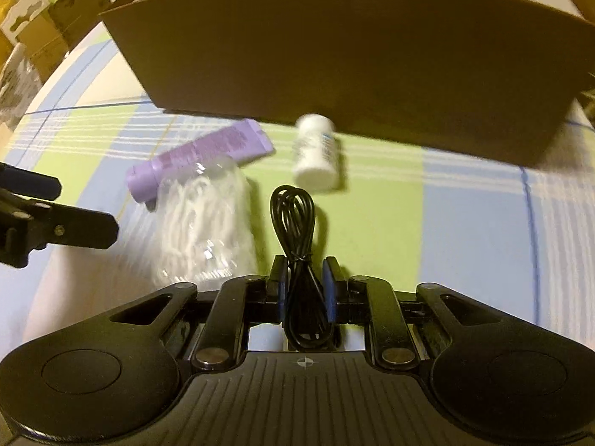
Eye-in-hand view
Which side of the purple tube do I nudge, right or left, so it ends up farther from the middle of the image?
right
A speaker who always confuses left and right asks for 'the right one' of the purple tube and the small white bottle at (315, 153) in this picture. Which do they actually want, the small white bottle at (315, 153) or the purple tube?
the purple tube
